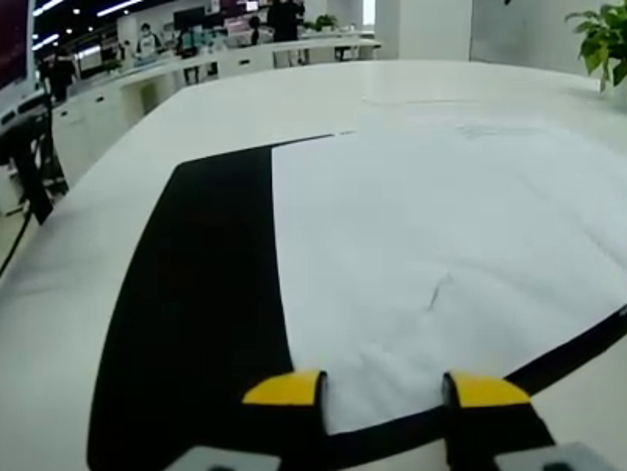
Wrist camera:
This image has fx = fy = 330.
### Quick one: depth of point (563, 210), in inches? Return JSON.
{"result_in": 7.0}

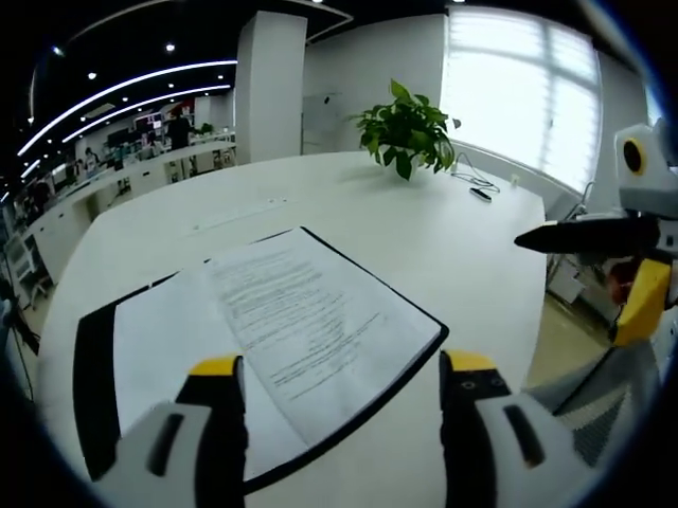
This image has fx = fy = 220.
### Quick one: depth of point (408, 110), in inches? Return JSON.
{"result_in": 25.0}

